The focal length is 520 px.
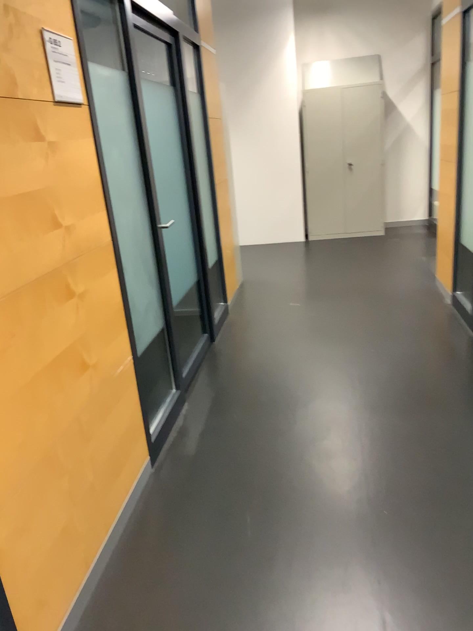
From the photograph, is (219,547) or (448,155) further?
(448,155)

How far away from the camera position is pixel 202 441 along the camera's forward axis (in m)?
2.62

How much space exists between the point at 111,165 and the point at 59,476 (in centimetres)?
123

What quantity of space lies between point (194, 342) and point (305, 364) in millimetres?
735

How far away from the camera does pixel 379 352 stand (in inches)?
134

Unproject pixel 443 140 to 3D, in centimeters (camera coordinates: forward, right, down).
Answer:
(394, 157, -127)

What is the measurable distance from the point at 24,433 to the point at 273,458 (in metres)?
1.29

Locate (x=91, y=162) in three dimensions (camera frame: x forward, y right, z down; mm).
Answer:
(1948, -537, -543)

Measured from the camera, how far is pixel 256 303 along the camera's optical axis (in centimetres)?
462

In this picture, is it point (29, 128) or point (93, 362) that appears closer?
point (29, 128)

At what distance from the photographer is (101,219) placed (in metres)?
2.01

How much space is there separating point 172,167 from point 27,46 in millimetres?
2012

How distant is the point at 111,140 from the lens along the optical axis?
217cm

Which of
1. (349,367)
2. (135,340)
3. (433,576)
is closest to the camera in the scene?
(433,576)

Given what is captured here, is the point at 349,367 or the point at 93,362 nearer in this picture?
the point at 93,362

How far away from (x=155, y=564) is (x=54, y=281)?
106 cm

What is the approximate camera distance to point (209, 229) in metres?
4.16

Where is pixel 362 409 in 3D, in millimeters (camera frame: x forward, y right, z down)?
(2750, 666, 529)

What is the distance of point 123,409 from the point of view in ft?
7.07

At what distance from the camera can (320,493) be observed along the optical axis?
2154mm

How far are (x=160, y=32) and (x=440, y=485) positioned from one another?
2908 millimetres

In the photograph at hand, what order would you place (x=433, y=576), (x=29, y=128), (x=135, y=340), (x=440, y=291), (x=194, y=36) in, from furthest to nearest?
(x=440, y=291) → (x=194, y=36) → (x=135, y=340) → (x=433, y=576) → (x=29, y=128)

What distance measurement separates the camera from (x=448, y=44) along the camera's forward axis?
11.8 ft
